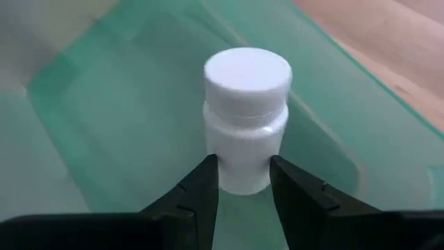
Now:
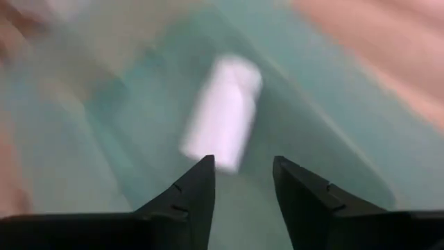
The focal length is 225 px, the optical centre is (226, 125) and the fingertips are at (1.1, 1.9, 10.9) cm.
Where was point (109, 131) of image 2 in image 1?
[55, 114]
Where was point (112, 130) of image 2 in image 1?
[59, 113]
